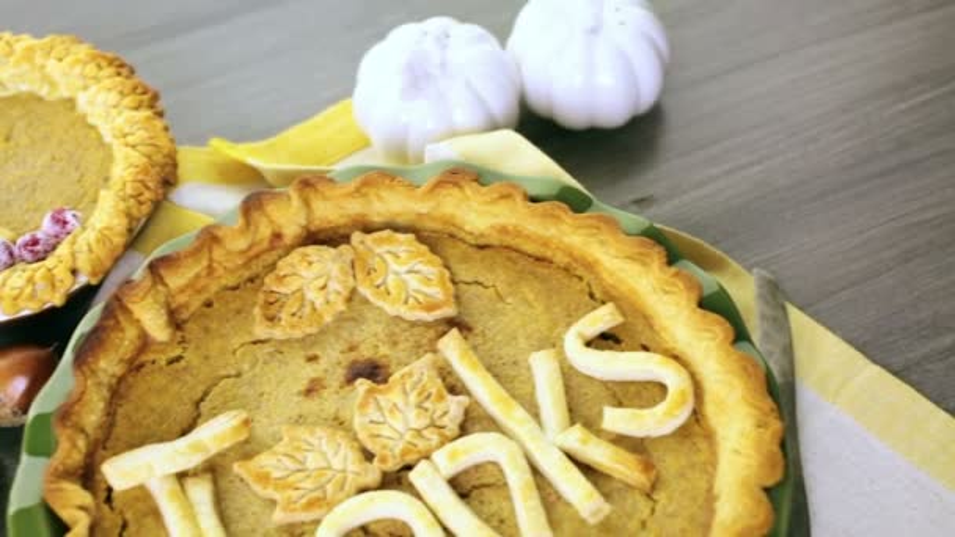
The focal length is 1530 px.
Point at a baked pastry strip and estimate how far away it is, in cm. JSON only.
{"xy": [523, 429], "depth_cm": 52.6}
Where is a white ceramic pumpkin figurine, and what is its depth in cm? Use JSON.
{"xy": [434, 87], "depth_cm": 64.7}
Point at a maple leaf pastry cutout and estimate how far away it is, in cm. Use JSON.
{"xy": [308, 471], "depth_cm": 52.1}
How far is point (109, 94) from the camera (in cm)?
68.3
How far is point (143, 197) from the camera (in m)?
0.63
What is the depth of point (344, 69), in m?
0.77
